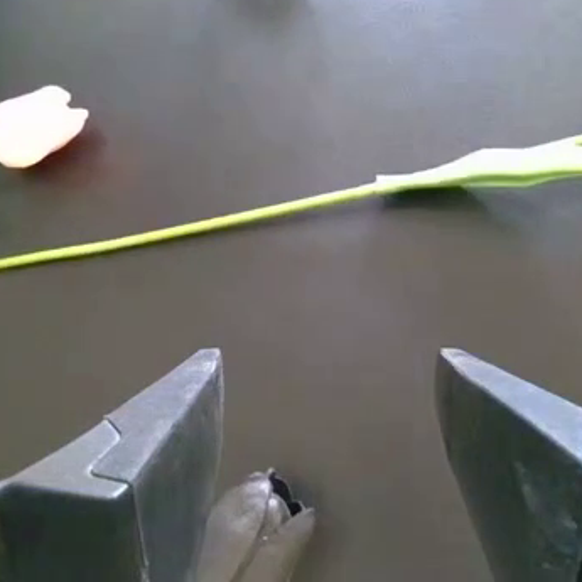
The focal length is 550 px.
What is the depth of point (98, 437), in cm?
6.8
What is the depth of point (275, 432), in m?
0.207
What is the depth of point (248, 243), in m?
0.236
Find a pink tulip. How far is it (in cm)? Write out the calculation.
Location: (32, 123)
Opposite edges: (15, 98), (50, 152)
Apparent span = sqrt((50 - 15)**2 + (152 - 98)**2) = 64 px
True span ~ 3.0 cm
Distance from the camera = focal length * true span / apparent span = 550 * 3.0 / 64 = 25.8 cm
